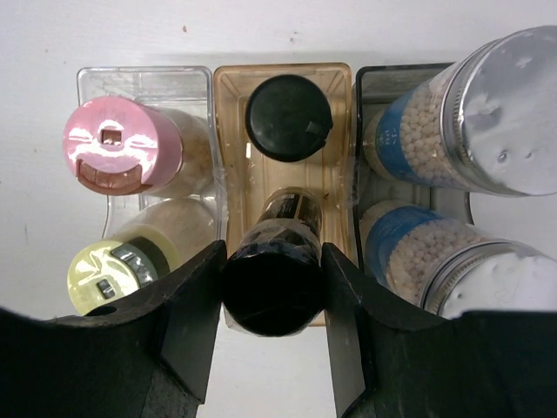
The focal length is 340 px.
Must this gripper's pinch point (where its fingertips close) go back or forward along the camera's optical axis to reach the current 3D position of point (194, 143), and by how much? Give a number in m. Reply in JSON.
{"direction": "forward", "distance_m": 0.057}

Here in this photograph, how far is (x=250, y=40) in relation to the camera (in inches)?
9.92

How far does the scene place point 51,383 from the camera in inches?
1.70

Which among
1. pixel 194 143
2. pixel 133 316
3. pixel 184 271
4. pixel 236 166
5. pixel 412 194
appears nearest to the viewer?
pixel 133 316

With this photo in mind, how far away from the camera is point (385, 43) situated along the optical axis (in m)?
0.252

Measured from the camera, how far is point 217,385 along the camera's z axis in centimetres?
28.9

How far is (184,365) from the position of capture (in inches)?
3.37

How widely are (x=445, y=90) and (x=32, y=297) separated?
1.078 ft

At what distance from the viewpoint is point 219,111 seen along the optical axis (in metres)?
0.197

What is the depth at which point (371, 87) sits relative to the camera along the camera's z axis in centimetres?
20.7

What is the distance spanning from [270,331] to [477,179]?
0.092 m

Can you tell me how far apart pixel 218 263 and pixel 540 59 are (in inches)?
5.06

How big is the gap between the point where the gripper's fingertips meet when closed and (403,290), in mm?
64

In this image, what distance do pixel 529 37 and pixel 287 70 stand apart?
11.9cm

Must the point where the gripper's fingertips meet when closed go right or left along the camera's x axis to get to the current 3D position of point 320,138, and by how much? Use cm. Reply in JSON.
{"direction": "right", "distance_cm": 2.2}

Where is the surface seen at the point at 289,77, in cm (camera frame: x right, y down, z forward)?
(0.2, -5.9, 15.7)

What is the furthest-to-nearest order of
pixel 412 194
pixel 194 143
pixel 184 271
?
pixel 412 194
pixel 194 143
pixel 184 271

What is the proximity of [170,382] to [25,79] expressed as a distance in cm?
28.2

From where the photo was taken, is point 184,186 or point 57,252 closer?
point 184,186

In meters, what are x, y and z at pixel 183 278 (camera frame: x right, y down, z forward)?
(-0.030, 0.021, 0.099)

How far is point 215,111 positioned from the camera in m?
0.196

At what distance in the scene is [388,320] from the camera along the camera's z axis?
0.069 metres

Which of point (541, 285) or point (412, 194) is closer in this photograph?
point (541, 285)

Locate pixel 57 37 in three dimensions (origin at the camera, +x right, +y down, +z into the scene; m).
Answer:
(-0.170, -0.127, 0.252)

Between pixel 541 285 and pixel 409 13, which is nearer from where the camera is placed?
pixel 541 285

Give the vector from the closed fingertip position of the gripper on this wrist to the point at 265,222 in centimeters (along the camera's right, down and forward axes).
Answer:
(-0.4, -1.2, 0.1)

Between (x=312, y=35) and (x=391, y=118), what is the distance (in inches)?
4.18
